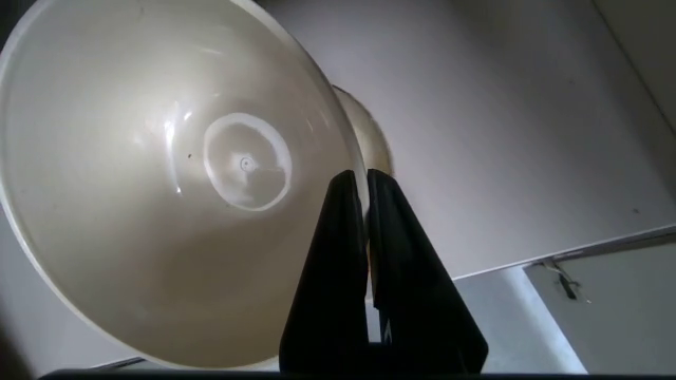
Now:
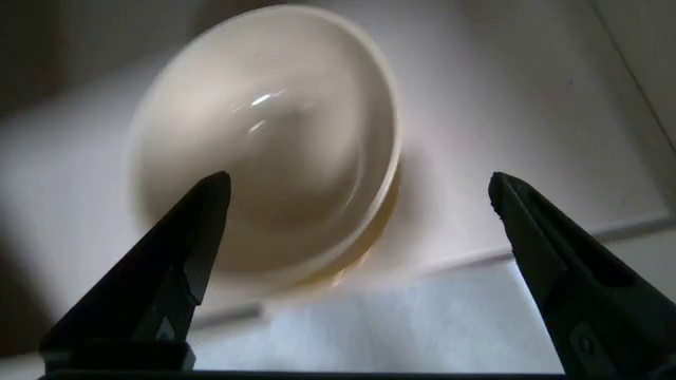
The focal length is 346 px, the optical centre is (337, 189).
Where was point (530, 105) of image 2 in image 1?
[531, 108]
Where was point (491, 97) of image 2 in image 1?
[488, 101]
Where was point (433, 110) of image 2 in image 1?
[426, 116]
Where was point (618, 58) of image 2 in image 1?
[625, 56]
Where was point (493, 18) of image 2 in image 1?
[487, 16]
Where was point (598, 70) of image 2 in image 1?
[603, 69]
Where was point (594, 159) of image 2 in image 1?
[604, 167]
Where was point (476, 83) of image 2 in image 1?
[472, 87]
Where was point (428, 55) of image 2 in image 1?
[418, 57]
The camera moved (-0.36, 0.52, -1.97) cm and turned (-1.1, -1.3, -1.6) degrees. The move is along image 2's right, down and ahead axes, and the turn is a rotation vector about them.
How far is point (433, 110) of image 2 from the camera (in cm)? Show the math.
Match in image 1: (426, 116)
Lens distortion: small
Without the rotation = (426, 116) rotated by (1.1, 1.3, 1.6) degrees = (437, 111)
Parallax in x = 437 - 433 = 4 px, too small to triangulate
Estimated depth ≈ 22.0 cm
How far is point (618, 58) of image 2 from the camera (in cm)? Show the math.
Match in image 1: (625, 56)
Lens distortion: small
Without the rotation = (625, 56) rotated by (1.1, 1.3, 1.6) degrees = (645, 54)
Parallax in x = 645 - 618 = 27 px
Pixels from centre = 645 - 337 = 308 px
Depth = (focal length * move right - pixels from centre * move ahead) / parallax = (346 * (-0.36) - 308 * (-1.97)) / 27 = (-124.56 - (-606.76)) / 27 = 482.2 / 27 = 17.9 cm
